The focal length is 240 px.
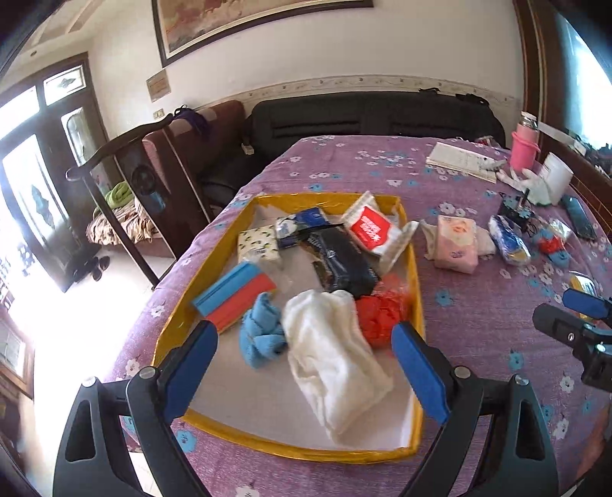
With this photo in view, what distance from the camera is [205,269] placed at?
0.864 ft

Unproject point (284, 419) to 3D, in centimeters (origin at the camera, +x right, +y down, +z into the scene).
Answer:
(-1.7, 13.2, 15.9)

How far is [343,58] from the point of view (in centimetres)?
123.6

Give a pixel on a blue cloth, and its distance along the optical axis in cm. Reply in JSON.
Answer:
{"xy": [262, 337], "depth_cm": 18.7}

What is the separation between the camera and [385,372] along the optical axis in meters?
0.18

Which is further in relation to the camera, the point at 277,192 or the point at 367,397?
the point at 277,192

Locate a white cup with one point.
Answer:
[557,178]

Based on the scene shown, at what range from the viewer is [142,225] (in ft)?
4.52

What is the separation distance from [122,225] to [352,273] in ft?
6.45

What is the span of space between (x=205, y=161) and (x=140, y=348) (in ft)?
4.50

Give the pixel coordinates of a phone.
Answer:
(581,218)

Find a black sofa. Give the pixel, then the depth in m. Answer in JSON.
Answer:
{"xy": [367, 119], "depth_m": 1.317}

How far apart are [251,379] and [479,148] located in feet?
2.73

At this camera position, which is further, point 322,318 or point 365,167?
point 365,167

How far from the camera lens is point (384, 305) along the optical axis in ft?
0.64

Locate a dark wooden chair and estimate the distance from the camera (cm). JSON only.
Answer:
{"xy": [151, 197], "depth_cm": 67.1}

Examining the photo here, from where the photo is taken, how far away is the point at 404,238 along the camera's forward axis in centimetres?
24.0

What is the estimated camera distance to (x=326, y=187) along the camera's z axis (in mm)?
432

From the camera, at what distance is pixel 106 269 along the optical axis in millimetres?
1734

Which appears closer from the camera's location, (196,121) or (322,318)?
(322,318)

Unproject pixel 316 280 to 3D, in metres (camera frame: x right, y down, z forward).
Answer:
(0.013, 0.026, 0.271)

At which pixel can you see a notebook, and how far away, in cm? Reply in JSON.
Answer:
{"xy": [465, 161], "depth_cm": 48.7}

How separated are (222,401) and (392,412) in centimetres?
14.7
